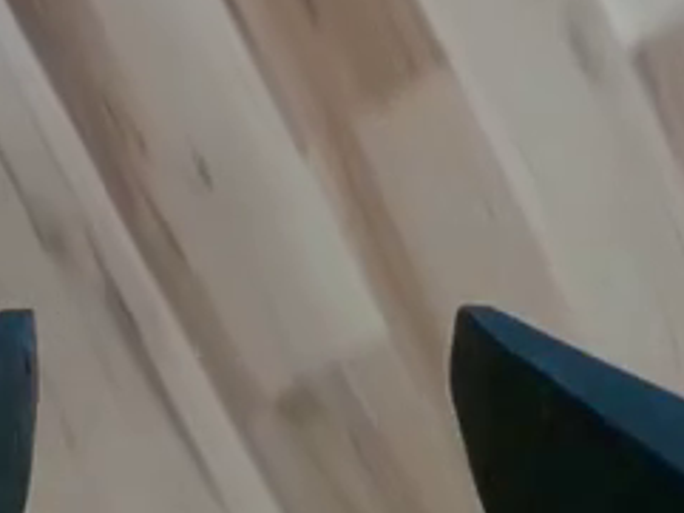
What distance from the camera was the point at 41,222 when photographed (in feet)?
0.639

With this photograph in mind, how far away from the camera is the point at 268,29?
0.210m

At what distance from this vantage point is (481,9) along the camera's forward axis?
229 mm

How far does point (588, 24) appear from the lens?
0.239 meters

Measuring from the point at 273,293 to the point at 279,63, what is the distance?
53mm

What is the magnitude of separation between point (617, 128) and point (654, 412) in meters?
0.172

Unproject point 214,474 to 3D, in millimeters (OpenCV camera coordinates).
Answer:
(-30, 50, 214)

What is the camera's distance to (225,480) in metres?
0.216

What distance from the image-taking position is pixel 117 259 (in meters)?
0.202

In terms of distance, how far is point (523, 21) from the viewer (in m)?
0.233

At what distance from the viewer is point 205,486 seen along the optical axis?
21.4 centimetres

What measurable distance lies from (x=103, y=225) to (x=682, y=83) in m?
0.151

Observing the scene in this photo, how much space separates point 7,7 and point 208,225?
2.60 inches

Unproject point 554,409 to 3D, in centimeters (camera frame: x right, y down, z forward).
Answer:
(1.8, 1.3, 8.8)

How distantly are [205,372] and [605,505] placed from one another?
14.1cm

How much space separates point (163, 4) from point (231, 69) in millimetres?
21

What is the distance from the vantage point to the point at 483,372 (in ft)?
0.331

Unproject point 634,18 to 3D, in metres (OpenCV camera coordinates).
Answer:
(0.071, -0.060, 0.244)
